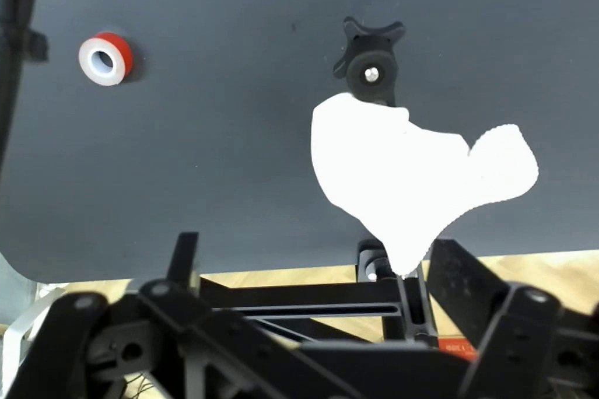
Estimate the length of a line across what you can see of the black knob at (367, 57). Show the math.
Physical size ~ 4.0 cm
Endpoints: (362, 100), (372, 28)
Size in the image = sqrt((372 - 362)**2 + (100 - 28)**2) = 73 px
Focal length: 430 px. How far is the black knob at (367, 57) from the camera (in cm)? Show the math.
Distance from the camera = focal length * physical size / size in the image = 430 * 4.0 / 73 = 23.6 cm
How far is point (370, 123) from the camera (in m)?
0.23
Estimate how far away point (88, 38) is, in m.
0.47
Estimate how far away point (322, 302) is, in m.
0.40
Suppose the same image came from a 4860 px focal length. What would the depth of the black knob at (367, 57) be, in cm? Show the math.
Distance from the camera = focal length * physical size / size in the image = 4860 * 4.0 / 73 = 266.3 cm
